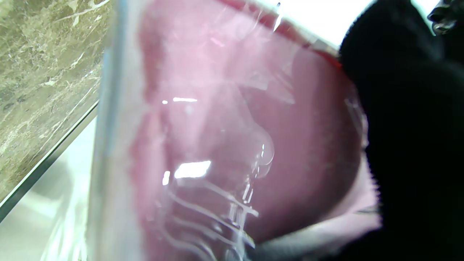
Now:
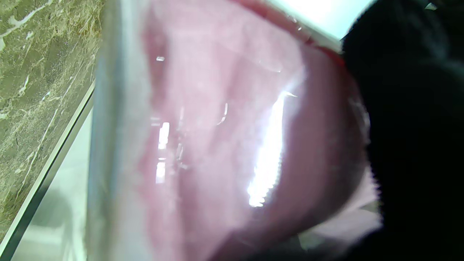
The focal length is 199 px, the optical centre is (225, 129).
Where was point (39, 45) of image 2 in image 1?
[101, 28]
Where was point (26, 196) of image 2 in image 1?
[38, 162]
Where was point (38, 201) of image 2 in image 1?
[44, 169]
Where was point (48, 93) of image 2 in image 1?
[90, 72]
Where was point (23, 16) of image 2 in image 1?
[99, 1]
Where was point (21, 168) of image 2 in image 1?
[44, 134]
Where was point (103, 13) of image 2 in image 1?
hidden
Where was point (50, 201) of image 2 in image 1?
[54, 172]
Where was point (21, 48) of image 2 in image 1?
[87, 28]
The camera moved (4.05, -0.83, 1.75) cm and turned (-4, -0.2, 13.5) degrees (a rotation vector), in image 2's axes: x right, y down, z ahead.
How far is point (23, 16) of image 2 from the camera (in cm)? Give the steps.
Match in image 1: (99, 1)
Lens distortion: too large to triangulate
Estimated depth ≈ 23.0 cm
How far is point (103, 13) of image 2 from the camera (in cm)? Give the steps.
Match in image 1: hidden, so can't triangulate
Estimated depth ≈ 41.9 cm
